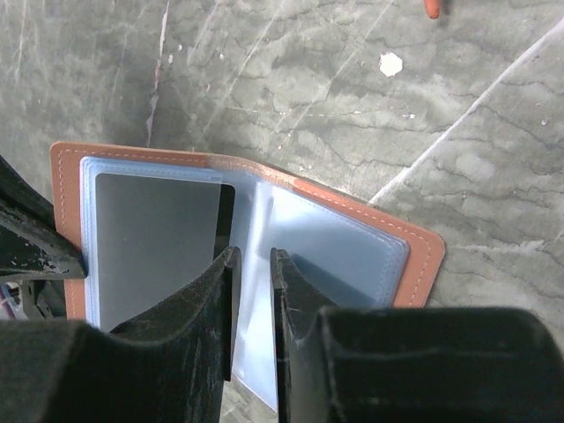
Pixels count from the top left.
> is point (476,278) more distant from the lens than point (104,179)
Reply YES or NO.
NO
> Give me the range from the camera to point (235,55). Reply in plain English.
Depth: 157 millimeters.
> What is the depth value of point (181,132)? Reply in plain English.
Somewhere near 188 millimeters.
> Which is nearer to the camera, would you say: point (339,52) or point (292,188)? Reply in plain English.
Point (339,52) is in front.
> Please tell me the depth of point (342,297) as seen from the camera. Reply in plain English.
Its depth is about 141 millimeters.
